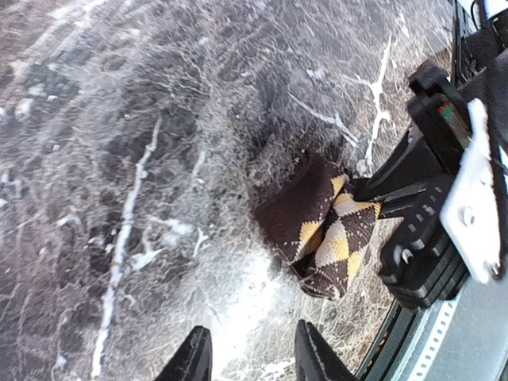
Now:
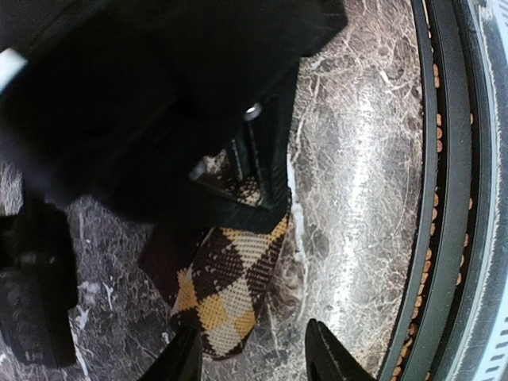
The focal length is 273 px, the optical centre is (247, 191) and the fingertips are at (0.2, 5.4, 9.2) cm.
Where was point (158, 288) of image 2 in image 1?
[267, 241]
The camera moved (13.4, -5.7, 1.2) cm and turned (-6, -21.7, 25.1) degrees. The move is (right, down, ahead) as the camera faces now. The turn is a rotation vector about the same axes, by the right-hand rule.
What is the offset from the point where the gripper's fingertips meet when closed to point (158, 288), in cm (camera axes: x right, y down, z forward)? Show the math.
Same point in image 1: (267, 241)
Lens distortion: significant, but it mostly cancels in the depth
With the camera's turn undone = (267, 241) rotated by (6, 21.7, -25.1) degrees = (391, 178)
Shift in x = 391 - 158 = 233 px
Pixels from centre = 391 - 247 = 144 px
Depth = (focal length · move right - pixels from centre · move ahead) / shift = (273 · 13.4 - 144 · 1.2) / 233 = (3658.2 - 172.8) / 233 = 3485.4 / 233 = 15.0 cm
Right of the camera ≈ -5.3 cm
Down from the camera ≈ 5.8 cm
Offset = (right, down, depth) - fingertips = (-5.3, 5.8, 15.0) - (0.2, 5.4, 9.2) = (-5.5, 0.4, 5.8) cm
If I closed now, would that point be between the fingertips? no
